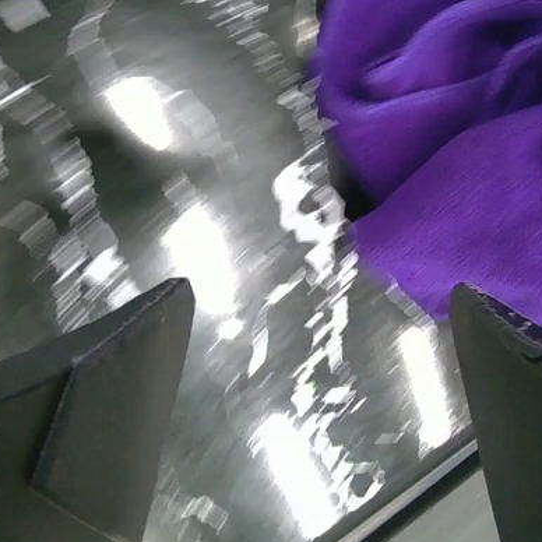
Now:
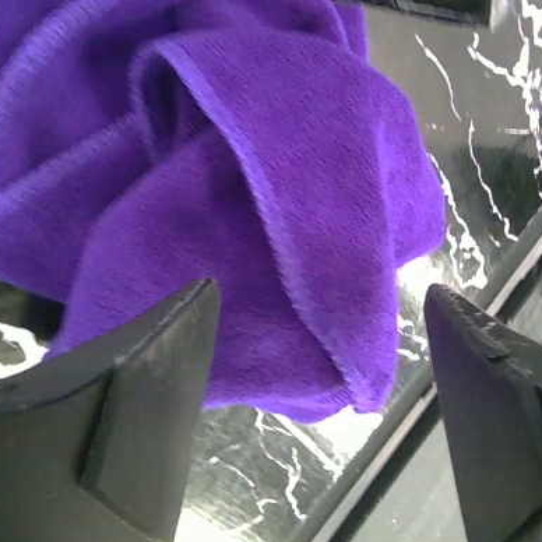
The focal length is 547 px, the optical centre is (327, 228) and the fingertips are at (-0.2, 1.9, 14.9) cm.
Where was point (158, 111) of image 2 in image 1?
[510, 81]
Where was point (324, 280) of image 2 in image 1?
out of view
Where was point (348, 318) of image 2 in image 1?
out of view
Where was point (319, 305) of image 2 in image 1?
out of view
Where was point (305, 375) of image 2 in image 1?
out of view
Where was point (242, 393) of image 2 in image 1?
[517, 280]
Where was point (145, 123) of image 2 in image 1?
[496, 87]
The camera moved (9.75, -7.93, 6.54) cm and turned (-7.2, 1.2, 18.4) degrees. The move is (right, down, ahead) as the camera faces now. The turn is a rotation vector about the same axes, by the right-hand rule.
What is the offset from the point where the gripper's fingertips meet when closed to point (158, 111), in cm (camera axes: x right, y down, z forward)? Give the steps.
Match in image 1: (510, 81)
Lens distortion: small
With the camera's turn undone = (510, 81) rotated by (7.2, -1.2, -18.4) degrees = (437, -45)
Disparity in x = 437 - 158 = 279 px
Pixels from centre = 437 - 327 = 110 px
Depth = (focal length * move right - pixels from centre * move ahead) / disparity = (547 * 9.75 - 110 * 6.54) / 279 = (5333.25 - 719.4) / 279 = 4613.85 / 279 = 16.5 cm
Right of the camera = (x - centre x) * depth / focal length = (158 - 327) * 16.5 / 547 = -5.1 cm
Down from the camera = (y - centre y) * depth / focal length = (111 - 228) * 16.5 / 547 = -3.5 cm
Offset = (right, down, depth) - fingertips = (-5.1, -3.5, 16.5) - (-0.2, 1.9, 14.9) = (-4.9, -5.4, 1.6) cm
Would closing now pinch that exact spot? no
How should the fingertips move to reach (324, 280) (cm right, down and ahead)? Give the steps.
Match in image 1: out of view, so can't triangulate
Depth ~ 14.9 cm
Right of the camera = (x - centre x) * depth / focal length = (324 - 327) * 14.9 / 547 = -0.1 cm
Down from the camera = (y - centre y) * depth / focal length = (280 - 228) * 14.9 / 547 = 1.4 cm
Offset = (right, down, depth) - fingertips = (-0.1, 1.4, 14.9) - (-0.2, 1.9, 14.9) = (0.1, -0.5, 0.0) cm
Would closing now pinch that exact spot? yes
